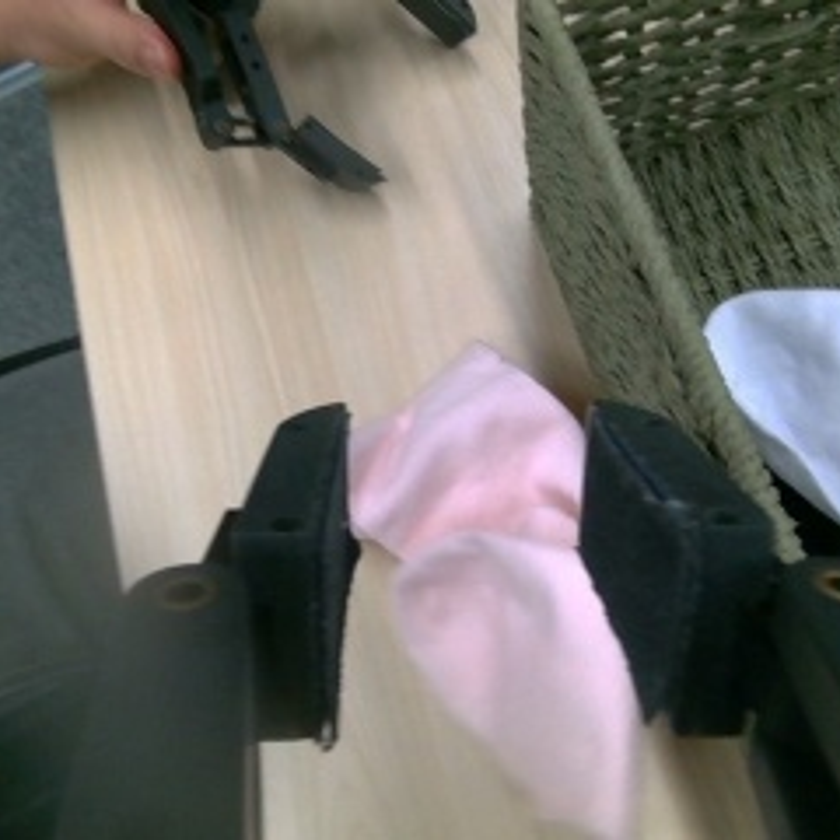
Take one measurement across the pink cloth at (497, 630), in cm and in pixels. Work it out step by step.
Real size ≈ 14.6 cm
Endpoints: (447, 371), (530, 797)
Size in the image = √((530 - 447)² + (797 - 371)²) = 434 px
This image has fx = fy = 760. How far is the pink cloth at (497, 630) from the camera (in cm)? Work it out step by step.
Distance = focal length × real size / size in the image = 760 × 14.6 / 434 = 25.6 cm
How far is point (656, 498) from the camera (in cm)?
8.0
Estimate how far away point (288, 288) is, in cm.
32.4
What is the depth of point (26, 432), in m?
0.406
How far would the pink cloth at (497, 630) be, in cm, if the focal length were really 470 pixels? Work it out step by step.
Distance = focal length × real size / size in the image = 470 × 14.6 / 434 = 15.8 cm
